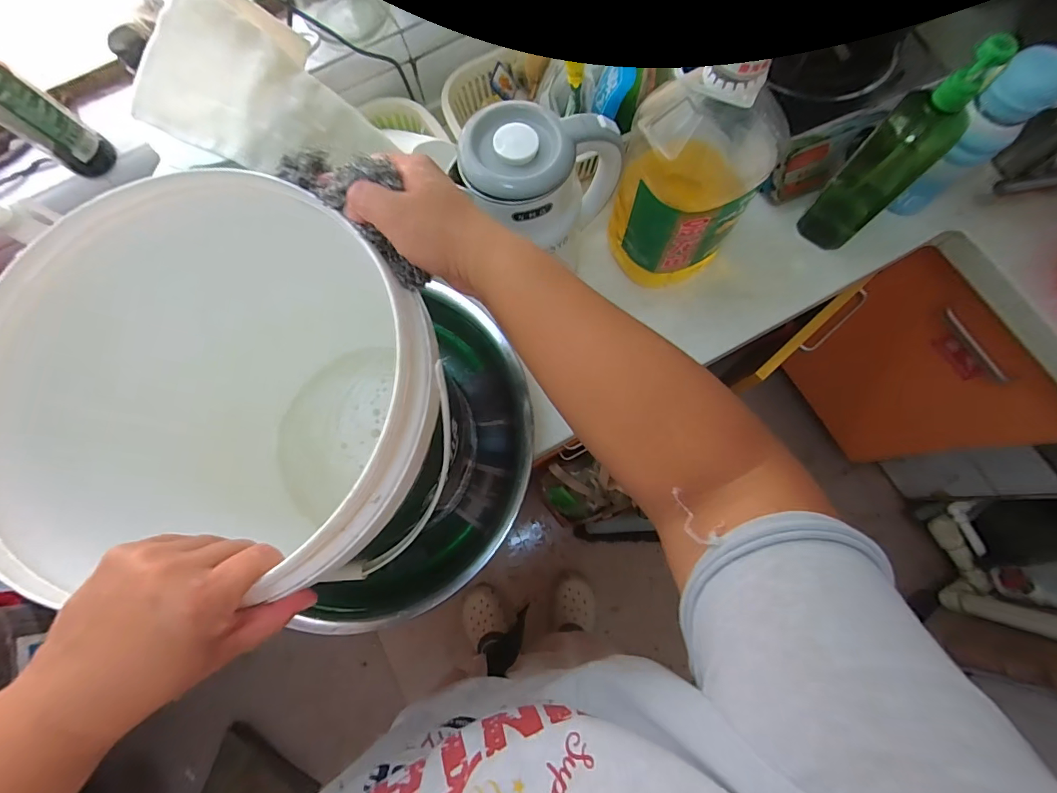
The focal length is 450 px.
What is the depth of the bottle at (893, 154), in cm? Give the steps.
Edges: (1014, 35), (809, 242)
True size ≈ 35.9 cm
Size in pixels = √((1014 − 809)² + (242 − 35)²) = 291 px
Distance = focal length × true size ÷ size in pixels = 450 × 35.9 ÷ 291 = 55.5 cm
